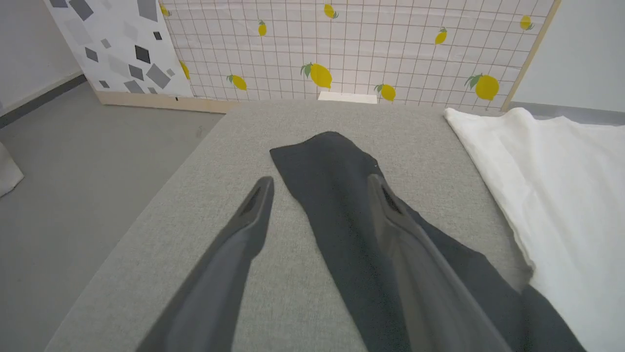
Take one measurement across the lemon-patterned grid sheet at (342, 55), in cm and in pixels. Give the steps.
Real size: about 124.1 cm
Endpoints: (178, 55), (528, 55)
Apparent size = 528 - 178 = 350 px
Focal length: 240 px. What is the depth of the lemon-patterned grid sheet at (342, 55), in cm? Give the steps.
Distance from the camera = focal length * real size / apparent size = 240 * 124.1 / 350 = 85.1 cm
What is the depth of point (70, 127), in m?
1.102
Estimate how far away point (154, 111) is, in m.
1.162
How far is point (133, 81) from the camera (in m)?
1.067
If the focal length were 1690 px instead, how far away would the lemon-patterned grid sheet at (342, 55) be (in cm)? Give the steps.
Distance from the camera = focal length * real size / apparent size = 1690 * 124.1 / 350 = 599.2 cm
